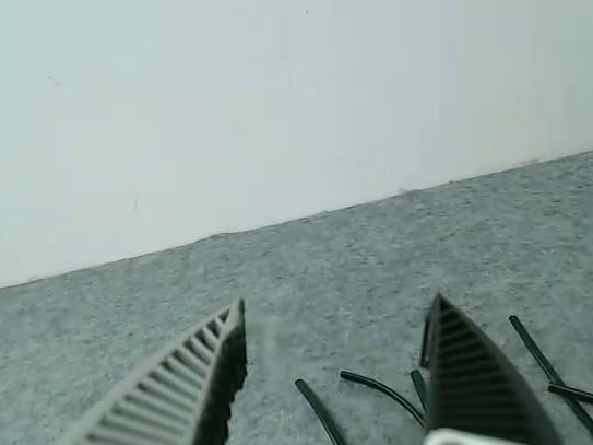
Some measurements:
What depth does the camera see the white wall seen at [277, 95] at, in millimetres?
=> The white wall seen at [277, 95] sits about 407 millimetres away.
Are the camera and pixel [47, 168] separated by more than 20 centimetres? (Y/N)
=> Y
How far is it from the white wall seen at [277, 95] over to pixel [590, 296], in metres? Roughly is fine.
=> They're about 0.27 metres apart.
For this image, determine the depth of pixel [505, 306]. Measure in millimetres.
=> 305 millimetres, roughly.
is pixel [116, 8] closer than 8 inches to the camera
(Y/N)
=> N
